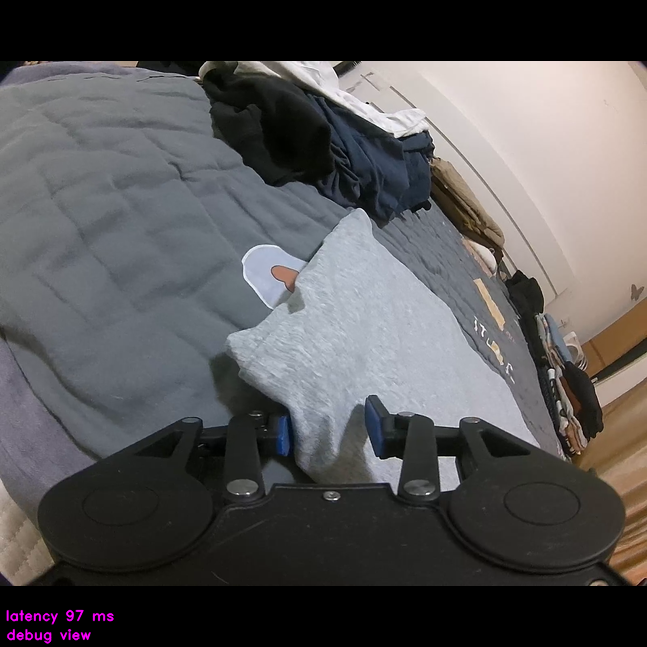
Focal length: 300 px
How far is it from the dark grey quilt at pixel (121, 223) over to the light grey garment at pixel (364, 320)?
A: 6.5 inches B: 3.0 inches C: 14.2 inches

A

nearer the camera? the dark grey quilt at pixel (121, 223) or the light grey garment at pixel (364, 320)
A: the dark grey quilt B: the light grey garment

A

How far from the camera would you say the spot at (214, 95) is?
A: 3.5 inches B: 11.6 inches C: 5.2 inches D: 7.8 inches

B

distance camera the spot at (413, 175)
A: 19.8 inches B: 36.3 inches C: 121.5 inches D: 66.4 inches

A

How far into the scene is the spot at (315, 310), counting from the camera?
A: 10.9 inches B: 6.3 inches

B

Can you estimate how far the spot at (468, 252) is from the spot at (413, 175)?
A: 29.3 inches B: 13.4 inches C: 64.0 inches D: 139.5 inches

A

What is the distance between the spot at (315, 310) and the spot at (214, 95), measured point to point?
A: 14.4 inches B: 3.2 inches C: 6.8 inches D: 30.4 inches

A

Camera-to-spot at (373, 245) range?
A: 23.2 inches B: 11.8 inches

B

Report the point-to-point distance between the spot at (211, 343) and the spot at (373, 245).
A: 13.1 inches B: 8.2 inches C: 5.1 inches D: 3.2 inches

B

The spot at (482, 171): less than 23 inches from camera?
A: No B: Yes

A

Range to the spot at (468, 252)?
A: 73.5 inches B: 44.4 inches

B

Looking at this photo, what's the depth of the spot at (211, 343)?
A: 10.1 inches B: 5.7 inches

B

